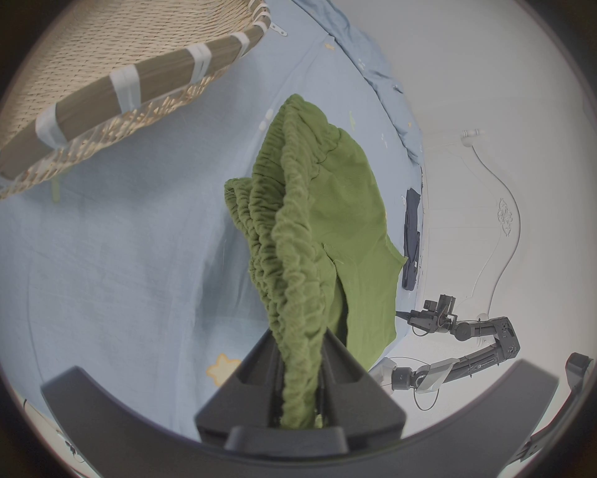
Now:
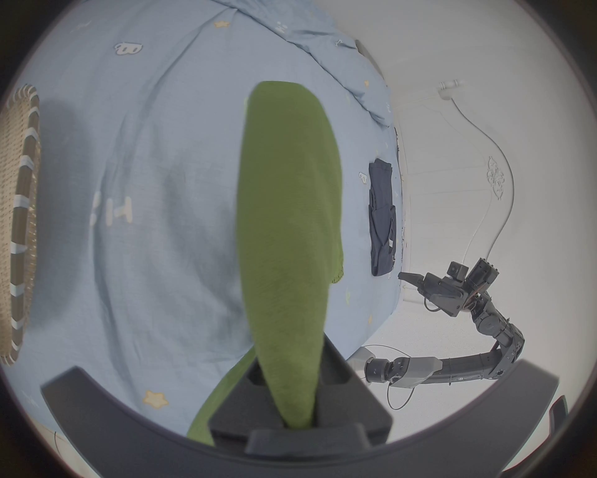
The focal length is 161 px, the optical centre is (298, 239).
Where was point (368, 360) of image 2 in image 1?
[393, 368]
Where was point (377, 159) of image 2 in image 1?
[411, 188]
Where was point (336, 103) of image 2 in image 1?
[390, 136]
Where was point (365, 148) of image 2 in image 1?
[402, 178]
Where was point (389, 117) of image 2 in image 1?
[421, 156]
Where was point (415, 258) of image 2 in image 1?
[429, 284]
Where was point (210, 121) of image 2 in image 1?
[335, 117]
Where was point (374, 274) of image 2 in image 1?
[404, 286]
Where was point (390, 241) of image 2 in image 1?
[415, 262]
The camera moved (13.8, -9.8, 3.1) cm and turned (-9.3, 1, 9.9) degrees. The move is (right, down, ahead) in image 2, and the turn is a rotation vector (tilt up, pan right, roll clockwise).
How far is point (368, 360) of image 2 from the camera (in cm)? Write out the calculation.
Match in image 1: (393, 368)
Lens distortion: too large to triangulate
Estimated depth ≈ 43.7 cm
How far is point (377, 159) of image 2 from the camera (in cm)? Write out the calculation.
Match in image 1: (411, 188)
Lens distortion: too large to triangulate
Estimated depth ≈ 53.2 cm
